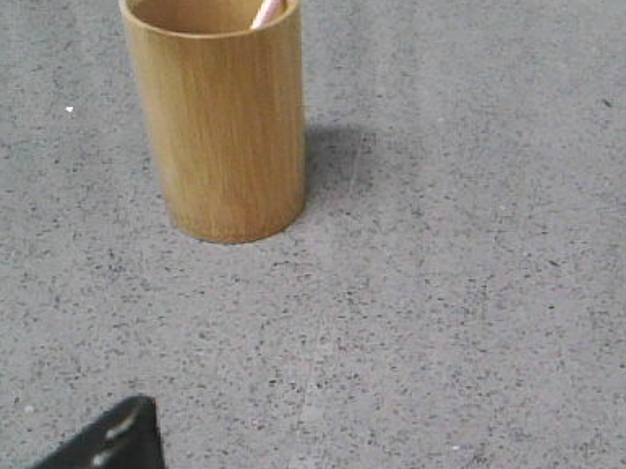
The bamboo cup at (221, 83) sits 28.4 cm from the gripper's fingertips.
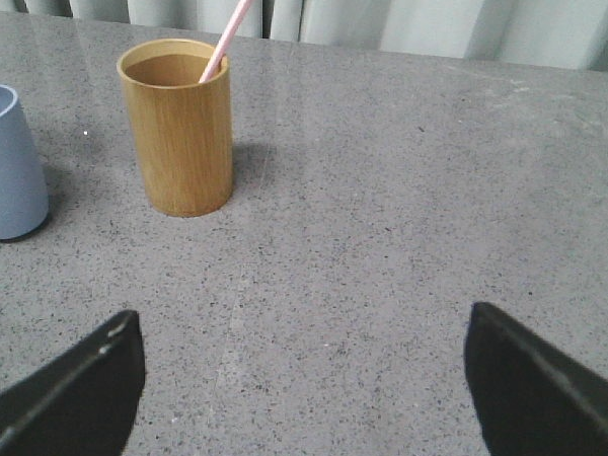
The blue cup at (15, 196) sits 33.8 cm from the gripper's fingertips.
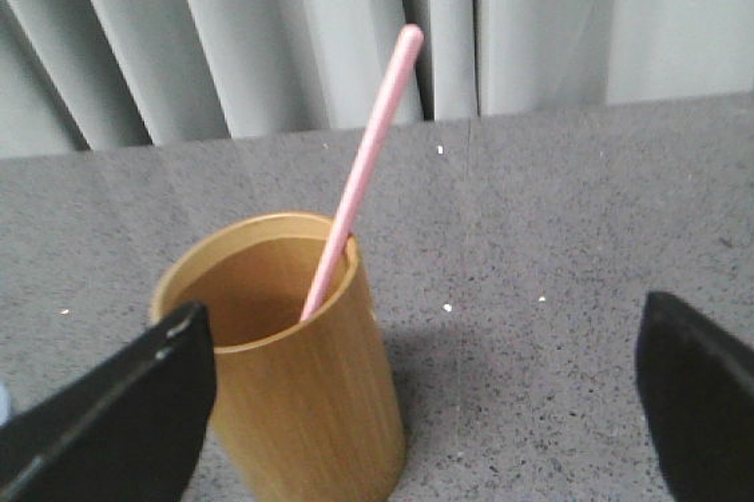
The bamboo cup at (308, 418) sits 15.9 cm from the gripper's fingertips.
